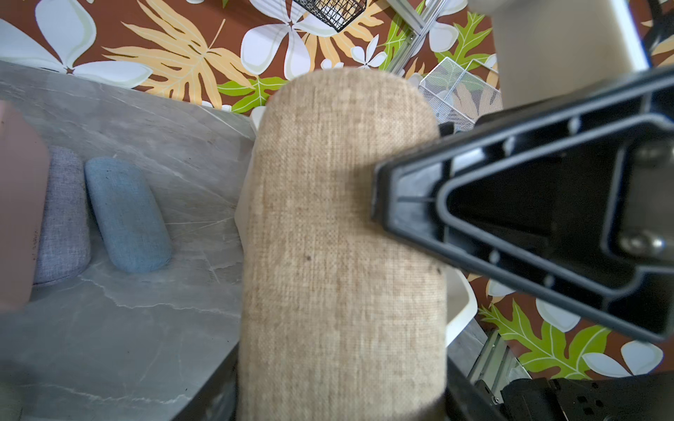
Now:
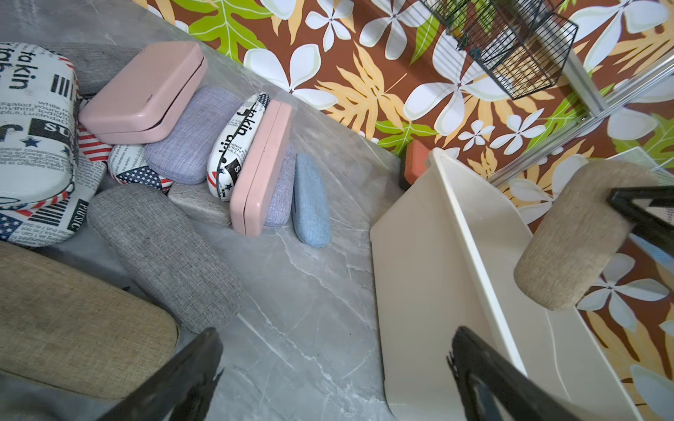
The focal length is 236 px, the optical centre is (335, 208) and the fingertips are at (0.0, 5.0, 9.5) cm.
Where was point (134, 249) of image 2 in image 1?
out of view
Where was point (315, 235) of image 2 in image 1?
[142, 259]
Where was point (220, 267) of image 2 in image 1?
out of view
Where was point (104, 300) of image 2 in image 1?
out of view
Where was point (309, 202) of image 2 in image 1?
[119, 222]
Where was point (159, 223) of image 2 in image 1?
out of view
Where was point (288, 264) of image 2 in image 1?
[113, 309]
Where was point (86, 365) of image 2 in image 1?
out of view
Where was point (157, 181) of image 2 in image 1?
out of view
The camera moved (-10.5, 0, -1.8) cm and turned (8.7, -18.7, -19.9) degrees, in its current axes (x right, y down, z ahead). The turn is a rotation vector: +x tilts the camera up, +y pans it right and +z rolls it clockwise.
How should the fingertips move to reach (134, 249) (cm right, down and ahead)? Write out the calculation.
In image 1: out of view, so can't triangulate
Depth by eye ~ 20.1 cm
Right of the camera ~ -17.1 cm
Down from the camera ~ 3.3 cm
Offset = (right, down, depth) - fingertips = (-17.1, 3.3, 20.1) - (0.0, 5.0, 9.5) = (-17.1, -1.7, 10.6) cm
Between the fingers? no
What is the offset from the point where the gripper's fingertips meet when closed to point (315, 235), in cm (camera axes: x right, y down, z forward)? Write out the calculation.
In image 1: (142, 259)
Lens distortion: small
Corrected for the turn = (142, 259) rotated by (-8.7, 18.7, 19.9) degrees = (233, 238)
Shift in x = 233 - 315 = -82 px
Pixels from centre = 233 - 335 = -102 px
Depth = (focal length * move right - pixels from centre * move ahead) / shift = (236 * (-10.5) - (-102) * (-1.8)) / (-82) = (-2478 - 183.6) / (-82) = -2661.6 / (-82) = 32.5 cm
Right of the camera ~ -2.7 cm
Down from the camera ~ 3.5 cm
Offset = (right, down, depth) - fingertips = (-2.7, 3.5, 32.5) - (0.0, 5.0, 9.5) = (-2.7, -1.5, 23.0) cm
Between the fingers? no
